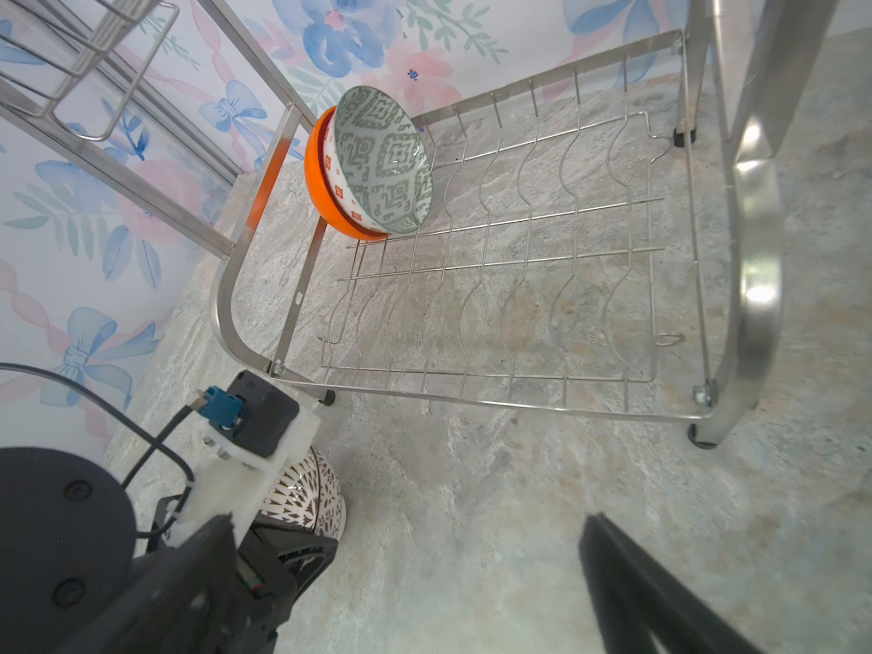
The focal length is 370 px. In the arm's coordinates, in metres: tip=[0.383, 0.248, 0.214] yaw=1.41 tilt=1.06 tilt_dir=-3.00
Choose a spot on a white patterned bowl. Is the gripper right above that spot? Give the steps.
White patterned bowl: pixel (379, 155)
Going straight down, the gripper lands at: (542, 543)
Error right in the picture ≈ -0.082 m
Error up in the picture ≈ 0.309 m
Picture right, in the arm's axes = (cos(yaw), sin(yaw)) = (cos(1.41), sin(1.41)) = (0.160, 0.987)
Picture up, in the arm's axes = (-sin(yaw), cos(yaw)) = (-0.987, 0.160)
Move = error right × picture right + error up × picture up = -0.082 × (0.160, 0.987) + 0.309 × (-0.987, 0.160) = (-0.318, -0.031) m
Target = tip + move = (0.383, 0.248) + (-0.318, -0.031) = (0.065, 0.217) m
Distance to move = √((-0.318)² + (-0.031)²) = 0.320 m
Lined up (within 0.02 m)? 0.320 ≥ 0.02, so no
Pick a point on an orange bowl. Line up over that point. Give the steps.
Orange bowl: pixel (339, 221)
Going straight down, the gripper lands at: (542, 543)
Error right in the picture ≈ -0.111 m
Error up in the picture ≈ 0.229 m
Picture right, in the arm's axes = (cos(yaw), sin(yaw)) = (cos(1.41), sin(1.41)) = (0.160, 0.987)
Picture up, in the arm's axes = (-sin(yaw), cos(yaw)) = (-0.987, 0.160)
Move = error right × picture right + error up × picture up = -0.111 × (0.160, 0.987) + 0.229 × (-0.987, 0.160) = (-0.244, -0.073) m
Target = tip + move = (0.383, 0.248) + (-0.244, -0.073) = (0.139, 0.175) m
Distance to move = √((-0.244)² + (-0.073)²) = 0.255 m
Lined up before the move (within 0.02 m)? 0.255 ≥ 0.02, so no
